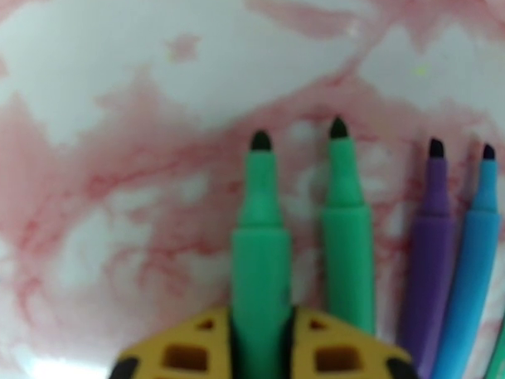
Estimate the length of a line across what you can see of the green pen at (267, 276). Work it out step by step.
True span ≈ 1.4 cm
Edge pixels: (231, 276), (291, 276)
Span in the image = 291 - 231 = 60 px
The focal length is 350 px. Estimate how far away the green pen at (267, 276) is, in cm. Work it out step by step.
Distance = focal length × true span / span in the image = 350 × 1.4 / 60 = 8.2 cm
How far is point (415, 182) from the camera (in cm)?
11.3
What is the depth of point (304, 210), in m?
0.105
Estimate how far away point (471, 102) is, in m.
0.121
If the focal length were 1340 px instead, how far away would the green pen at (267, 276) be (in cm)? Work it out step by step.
Distance = focal length × true span / span in the image = 1340 × 1.4 / 60 = 31.3 cm
